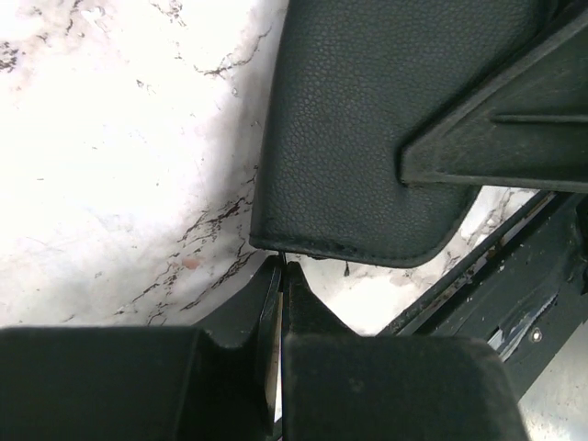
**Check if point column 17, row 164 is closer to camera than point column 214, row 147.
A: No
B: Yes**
B

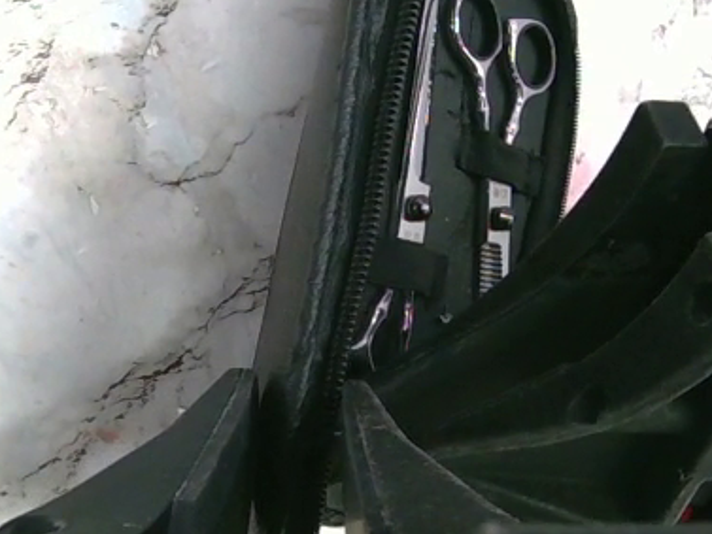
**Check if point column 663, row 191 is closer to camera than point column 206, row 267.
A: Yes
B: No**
A

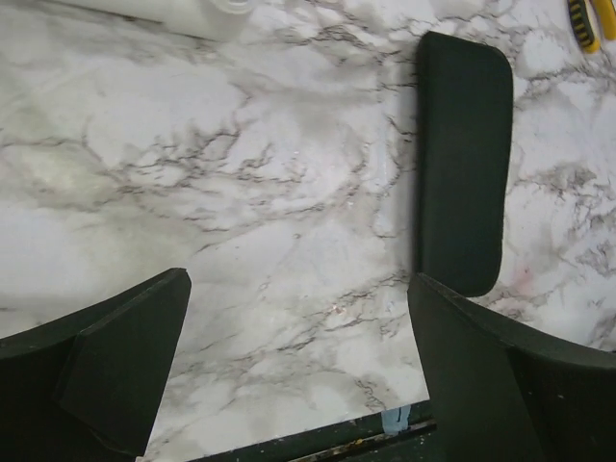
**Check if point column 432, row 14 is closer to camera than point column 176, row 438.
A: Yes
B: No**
B

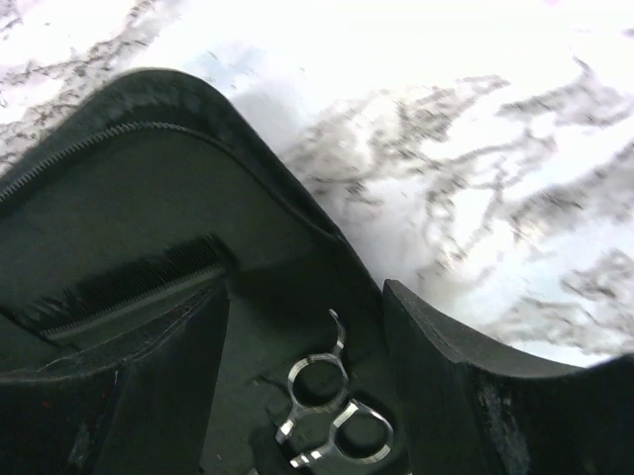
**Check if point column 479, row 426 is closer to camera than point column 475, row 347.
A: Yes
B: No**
A

